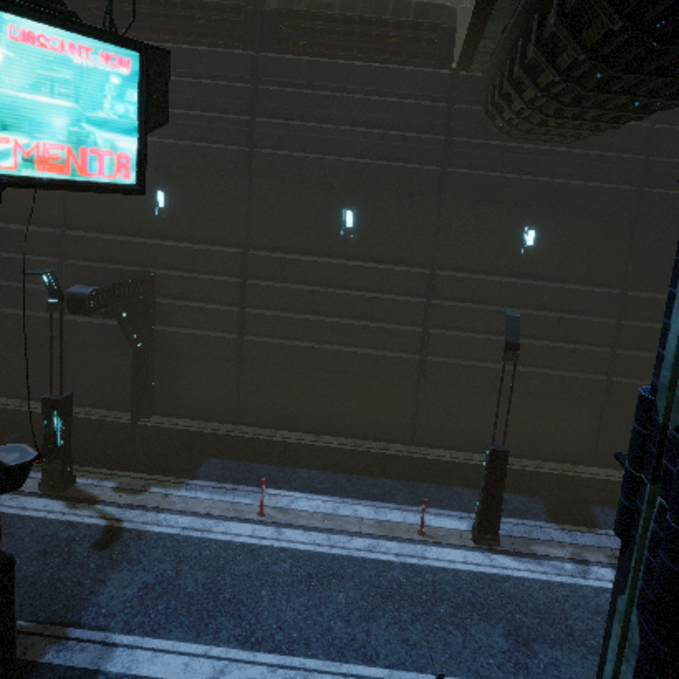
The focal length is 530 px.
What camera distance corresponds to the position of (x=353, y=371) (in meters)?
17.5

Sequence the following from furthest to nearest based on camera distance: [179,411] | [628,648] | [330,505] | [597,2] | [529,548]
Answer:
[179,411]
[330,505]
[529,548]
[597,2]
[628,648]

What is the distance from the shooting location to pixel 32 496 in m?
14.3

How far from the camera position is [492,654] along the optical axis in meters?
10.2

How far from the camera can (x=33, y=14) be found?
449 cm

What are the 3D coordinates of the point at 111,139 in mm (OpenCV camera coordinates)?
(-2231, -1997, 5308)

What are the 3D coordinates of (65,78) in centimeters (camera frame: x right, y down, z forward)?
(-246, -238, 484)

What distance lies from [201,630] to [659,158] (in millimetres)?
16483

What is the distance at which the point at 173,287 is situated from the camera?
17.7 metres

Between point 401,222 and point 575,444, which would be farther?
point 575,444

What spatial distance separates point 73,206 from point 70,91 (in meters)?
14.3

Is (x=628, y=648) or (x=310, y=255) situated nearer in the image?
(x=628, y=648)

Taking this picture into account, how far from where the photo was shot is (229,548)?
41.7 ft

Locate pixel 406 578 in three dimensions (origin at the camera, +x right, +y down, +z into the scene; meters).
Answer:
(1.51, 5.10, 12.00)

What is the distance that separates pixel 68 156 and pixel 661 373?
5.53m

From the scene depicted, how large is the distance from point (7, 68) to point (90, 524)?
37.0ft

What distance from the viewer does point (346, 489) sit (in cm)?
1526

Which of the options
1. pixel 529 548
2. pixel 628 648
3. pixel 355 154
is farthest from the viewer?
pixel 355 154

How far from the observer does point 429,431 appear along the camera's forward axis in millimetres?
17918

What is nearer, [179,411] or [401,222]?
[401,222]

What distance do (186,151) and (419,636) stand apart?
14.3 m

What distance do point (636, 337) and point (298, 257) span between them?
10945 millimetres

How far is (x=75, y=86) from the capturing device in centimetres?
492
